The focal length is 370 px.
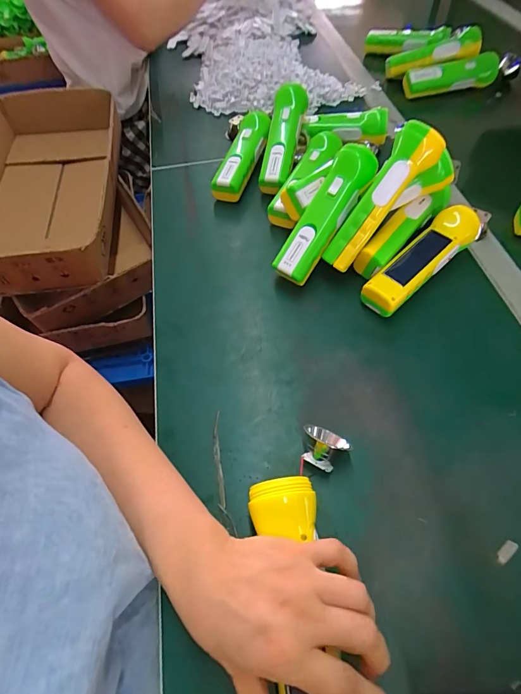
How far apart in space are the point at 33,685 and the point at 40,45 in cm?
149.1

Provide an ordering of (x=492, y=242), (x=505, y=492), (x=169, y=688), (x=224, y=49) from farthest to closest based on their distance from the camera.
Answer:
(x=224, y=49) > (x=492, y=242) > (x=505, y=492) > (x=169, y=688)

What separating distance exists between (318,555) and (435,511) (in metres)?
0.126

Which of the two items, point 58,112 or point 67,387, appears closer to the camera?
point 67,387

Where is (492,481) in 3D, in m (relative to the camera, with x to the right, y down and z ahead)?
(0.198, 0.115, 0.319)

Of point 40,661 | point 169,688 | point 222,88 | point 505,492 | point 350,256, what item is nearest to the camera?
point 40,661

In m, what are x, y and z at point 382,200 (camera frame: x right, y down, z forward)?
(0.129, -0.154, 0.394)

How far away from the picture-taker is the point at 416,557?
294 millimetres

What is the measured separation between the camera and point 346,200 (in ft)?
1.384

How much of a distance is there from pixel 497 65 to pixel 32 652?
0.969 metres

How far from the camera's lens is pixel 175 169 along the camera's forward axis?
0.590 meters

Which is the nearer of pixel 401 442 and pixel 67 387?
pixel 67 387

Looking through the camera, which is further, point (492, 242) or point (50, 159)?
point (50, 159)

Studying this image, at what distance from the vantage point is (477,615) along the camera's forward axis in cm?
27.2

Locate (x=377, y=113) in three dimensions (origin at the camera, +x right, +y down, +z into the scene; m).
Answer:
(0.174, -0.348, 0.556)

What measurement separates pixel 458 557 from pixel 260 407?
202mm

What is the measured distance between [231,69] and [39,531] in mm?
795

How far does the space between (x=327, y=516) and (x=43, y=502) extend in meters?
0.221

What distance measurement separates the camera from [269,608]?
0.218 metres

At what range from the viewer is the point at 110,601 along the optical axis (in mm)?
188

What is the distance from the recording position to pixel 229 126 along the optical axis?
630 mm

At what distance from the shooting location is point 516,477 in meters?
0.319

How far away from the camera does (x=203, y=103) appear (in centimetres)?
68.6
